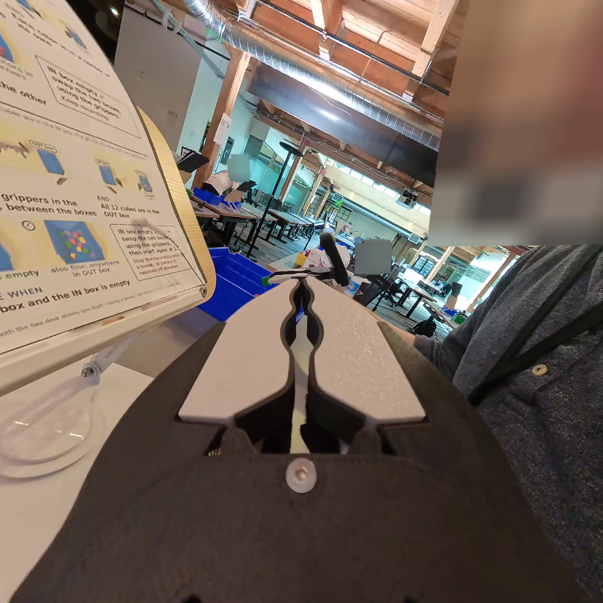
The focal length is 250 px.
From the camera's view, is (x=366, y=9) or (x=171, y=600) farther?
(x=366, y=9)

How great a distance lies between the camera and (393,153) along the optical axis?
3822mm

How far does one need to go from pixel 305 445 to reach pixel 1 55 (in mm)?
493

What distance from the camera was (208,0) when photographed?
119.93 inches

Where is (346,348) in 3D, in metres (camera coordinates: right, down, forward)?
(0.015, 0.015, 0.083)

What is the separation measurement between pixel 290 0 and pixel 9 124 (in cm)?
504.9

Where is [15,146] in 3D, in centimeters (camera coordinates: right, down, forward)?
(-18.9, -10.2, 16.7)

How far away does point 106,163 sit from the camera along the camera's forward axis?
0.229 m

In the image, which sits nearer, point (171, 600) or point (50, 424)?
point (171, 600)

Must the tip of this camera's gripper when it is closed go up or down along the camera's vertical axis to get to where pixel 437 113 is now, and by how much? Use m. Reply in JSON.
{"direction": "up", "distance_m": 2.534}

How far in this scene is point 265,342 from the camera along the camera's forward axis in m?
0.085

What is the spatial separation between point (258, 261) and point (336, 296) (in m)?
4.837

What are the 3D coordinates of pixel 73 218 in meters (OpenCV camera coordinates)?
(-0.172, -0.062, 0.190)

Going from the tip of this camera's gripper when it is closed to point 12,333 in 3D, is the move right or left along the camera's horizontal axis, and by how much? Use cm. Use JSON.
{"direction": "left", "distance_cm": 16.1}

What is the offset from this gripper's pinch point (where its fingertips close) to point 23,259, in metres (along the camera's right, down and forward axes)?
(-0.172, -0.016, 0.013)

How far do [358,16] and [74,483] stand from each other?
4652mm

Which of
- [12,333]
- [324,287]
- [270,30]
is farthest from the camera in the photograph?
[270,30]

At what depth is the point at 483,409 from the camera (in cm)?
26.9

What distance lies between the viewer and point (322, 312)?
3.91 inches

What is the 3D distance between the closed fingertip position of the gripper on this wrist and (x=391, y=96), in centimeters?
435.3

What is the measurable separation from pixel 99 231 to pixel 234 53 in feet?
16.484

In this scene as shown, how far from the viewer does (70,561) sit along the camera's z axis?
1.65 inches

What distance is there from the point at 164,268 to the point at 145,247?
2.6cm

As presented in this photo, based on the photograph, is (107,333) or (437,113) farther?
(437,113)

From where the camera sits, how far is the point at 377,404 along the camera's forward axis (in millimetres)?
66

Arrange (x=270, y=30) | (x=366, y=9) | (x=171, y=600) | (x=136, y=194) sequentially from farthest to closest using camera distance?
(x=270, y=30) > (x=366, y=9) > (x=136, y=194) > (x=171, y=600)

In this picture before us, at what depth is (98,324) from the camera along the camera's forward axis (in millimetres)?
187
